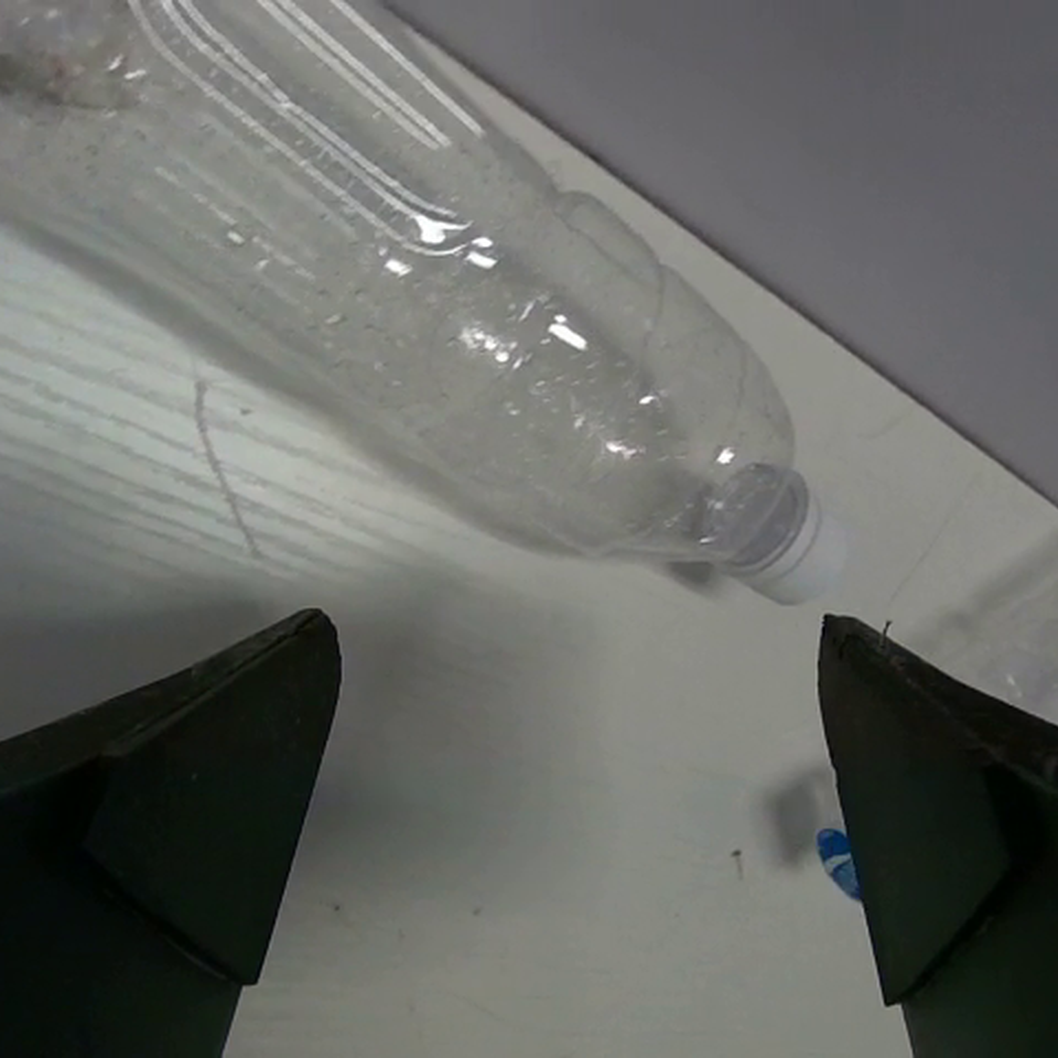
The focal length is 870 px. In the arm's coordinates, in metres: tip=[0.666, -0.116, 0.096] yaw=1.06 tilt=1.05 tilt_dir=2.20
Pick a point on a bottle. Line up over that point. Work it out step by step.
Bottle: pixel (261, 166)
Spot straight below the gripper: (406, 611)
Error right in the image ≈ -0.037 m
Error up in the image ≈ 0.096 m
Image right, in the arm's axes = (cos(yaw), sin(yaw)) = (cos(1.06), sin(1.06)) = (0.489, 0.872)
Image up, in the arm's axes = (-sin(yaw), cos(yaw)) = (-0.872, 0.489)
Move = error right × image right + error up × image up = -0.037 × (0.489, 0.872) + 0.096 × (-0.872, 0.489) = (-0.102, 0.015) m
Goal = tip + move = (0.666, -0.116) + (-0.102, 0.015) = (0.564, -0.101) m
Distance to move = √((-0.102)² + 0.015²) = 0.103 m
Already lined up (within 0.02 m)? 0.103 ≥ 0.02, so no
